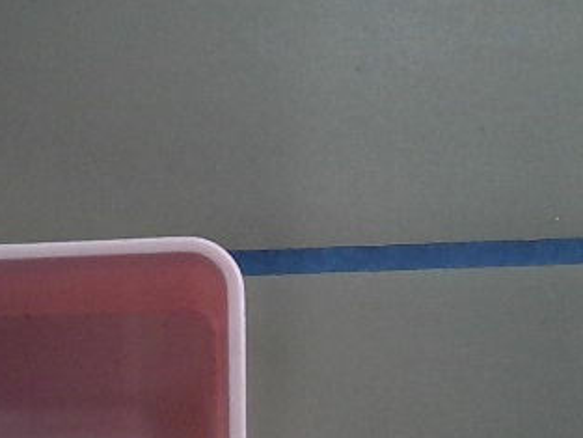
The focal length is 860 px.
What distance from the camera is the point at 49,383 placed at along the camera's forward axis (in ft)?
1.047

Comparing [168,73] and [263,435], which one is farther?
[168,73]

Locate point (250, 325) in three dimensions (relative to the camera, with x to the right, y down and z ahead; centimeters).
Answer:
(-1.6, 4.1, 32.9)

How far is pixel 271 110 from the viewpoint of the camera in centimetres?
34.4

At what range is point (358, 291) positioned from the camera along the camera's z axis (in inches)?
13.11

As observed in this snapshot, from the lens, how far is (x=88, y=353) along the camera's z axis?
0.322 meters

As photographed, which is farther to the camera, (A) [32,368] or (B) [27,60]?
(B) [27,60]

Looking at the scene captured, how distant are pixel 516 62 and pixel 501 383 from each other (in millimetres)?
126

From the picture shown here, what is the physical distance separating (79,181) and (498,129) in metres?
0.166

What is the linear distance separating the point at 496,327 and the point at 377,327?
0.045 m

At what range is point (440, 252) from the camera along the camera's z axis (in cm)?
33.7

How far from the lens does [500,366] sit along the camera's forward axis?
33.0cm

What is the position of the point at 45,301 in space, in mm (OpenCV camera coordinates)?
(-85, 28, 294)

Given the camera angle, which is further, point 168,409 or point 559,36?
point 559,36

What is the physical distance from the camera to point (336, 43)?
35.0 cm

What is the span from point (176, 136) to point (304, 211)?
2.31 inches

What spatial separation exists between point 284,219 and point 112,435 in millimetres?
106

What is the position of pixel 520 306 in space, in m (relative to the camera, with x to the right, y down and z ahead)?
(0.087, 0.034, 0.335)

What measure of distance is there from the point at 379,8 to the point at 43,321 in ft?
0.594

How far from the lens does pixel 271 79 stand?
0.347m

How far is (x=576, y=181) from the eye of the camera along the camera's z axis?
0.344 meters
